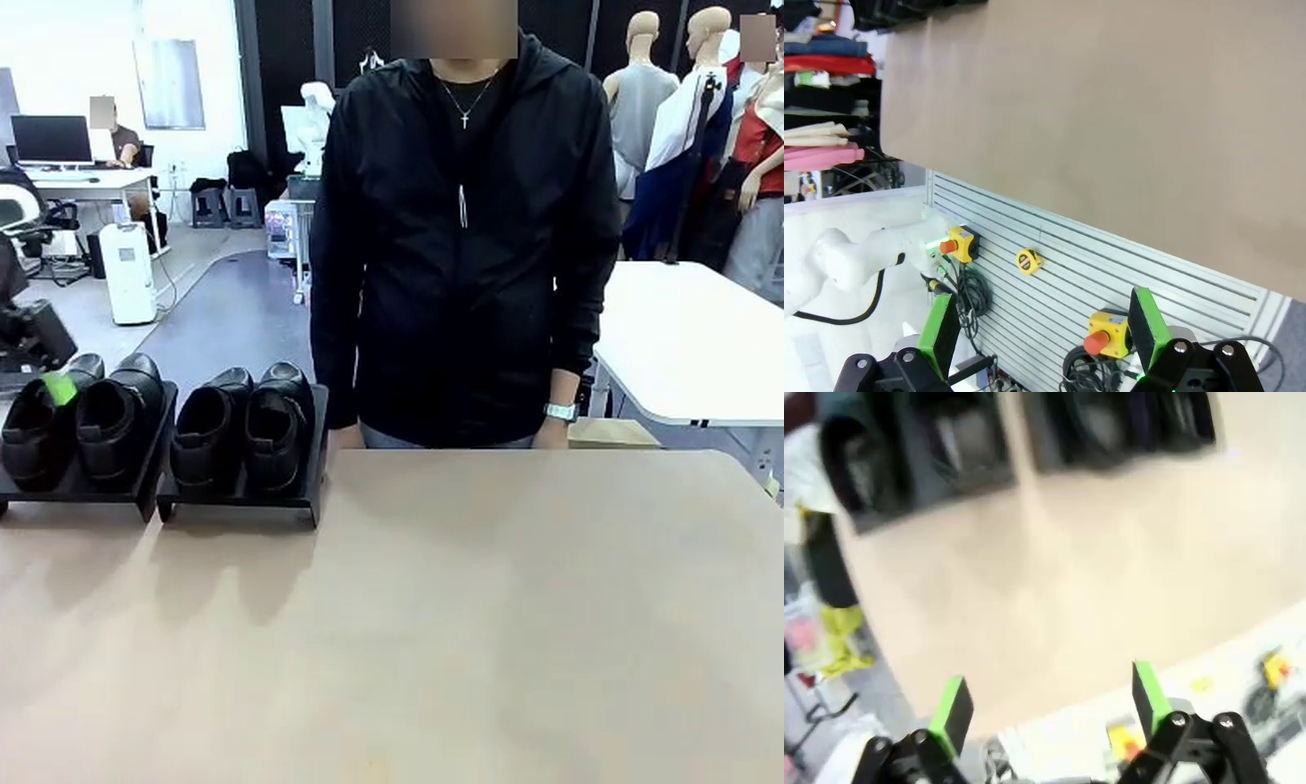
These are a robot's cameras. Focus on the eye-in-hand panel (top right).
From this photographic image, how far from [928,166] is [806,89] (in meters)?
1.211

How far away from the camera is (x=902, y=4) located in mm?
527

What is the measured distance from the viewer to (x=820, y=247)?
71.2 cm

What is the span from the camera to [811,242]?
1522 millimetres

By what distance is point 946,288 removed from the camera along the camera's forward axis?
996 mm

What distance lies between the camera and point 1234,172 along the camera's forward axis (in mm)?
331

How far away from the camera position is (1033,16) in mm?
487

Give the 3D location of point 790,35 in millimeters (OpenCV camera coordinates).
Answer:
(-1331, -861, 1162)

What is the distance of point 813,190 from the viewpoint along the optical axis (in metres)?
2.509

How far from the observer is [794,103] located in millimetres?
1278

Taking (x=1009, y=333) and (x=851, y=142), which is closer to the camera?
(x=1009, y=333)

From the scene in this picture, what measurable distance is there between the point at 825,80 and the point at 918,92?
107.3 centimetres

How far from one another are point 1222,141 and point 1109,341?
16.39 inches

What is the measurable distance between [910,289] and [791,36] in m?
1.749

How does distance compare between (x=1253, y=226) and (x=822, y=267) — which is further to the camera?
(x=822, y=267)

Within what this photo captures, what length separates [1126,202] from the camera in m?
0.433

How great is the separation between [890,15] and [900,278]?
1.775 meters

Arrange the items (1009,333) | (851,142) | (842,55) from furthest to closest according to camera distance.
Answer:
(851,142) > (842,55) > (1009,333)

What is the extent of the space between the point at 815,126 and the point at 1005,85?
1487 millimetres

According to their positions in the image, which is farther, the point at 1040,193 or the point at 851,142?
the point at 851,142

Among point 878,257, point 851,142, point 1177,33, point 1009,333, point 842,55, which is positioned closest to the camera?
point 1177,33

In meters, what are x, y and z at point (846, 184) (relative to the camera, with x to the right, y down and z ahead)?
(-2.241, -0.134, 3.193)

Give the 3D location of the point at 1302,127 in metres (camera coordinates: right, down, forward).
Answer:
(0.283, -0.076, 0.268)
